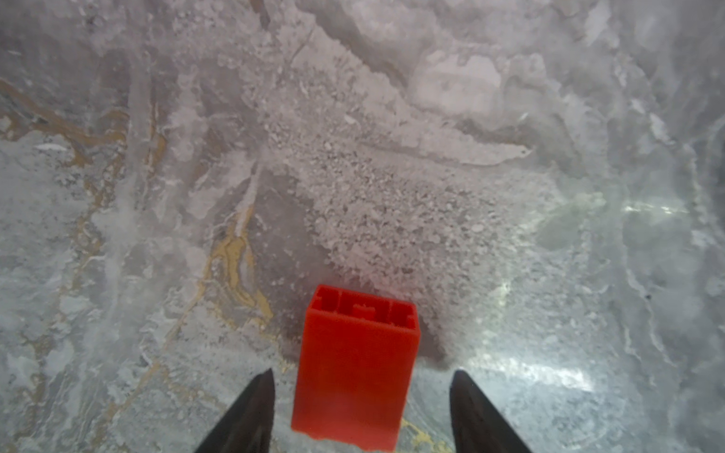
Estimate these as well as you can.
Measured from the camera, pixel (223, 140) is 93 millimetres away.
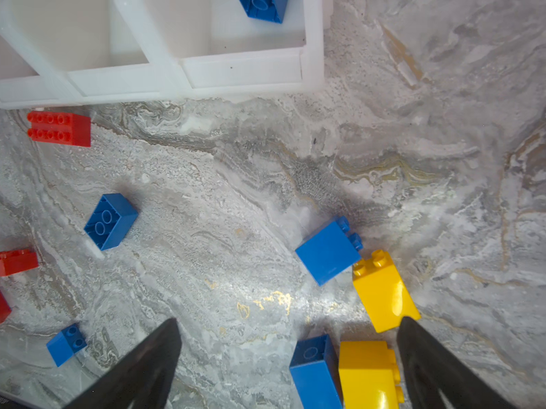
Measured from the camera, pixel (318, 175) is 196 millimetres away.
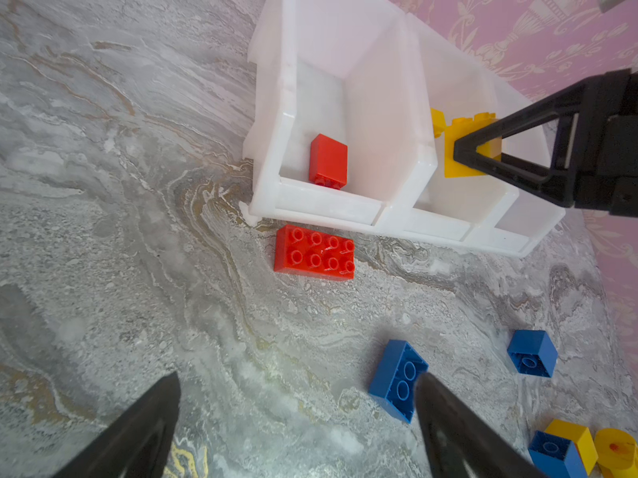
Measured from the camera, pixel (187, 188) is 185 millimetres away.
